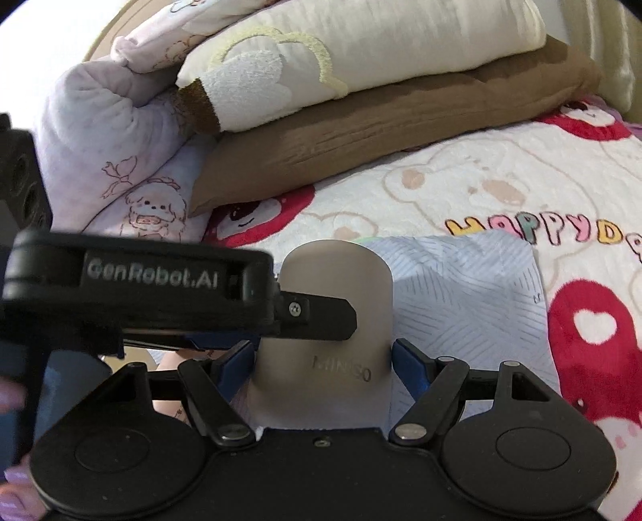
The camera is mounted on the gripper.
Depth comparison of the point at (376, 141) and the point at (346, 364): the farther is the point at (376, 141).
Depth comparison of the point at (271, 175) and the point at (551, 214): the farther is the point at (271, 175).
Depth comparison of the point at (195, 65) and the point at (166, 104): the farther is the point at (166, 104).
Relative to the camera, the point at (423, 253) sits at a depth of 23.8 cm.
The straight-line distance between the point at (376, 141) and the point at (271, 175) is 14.3 cm.
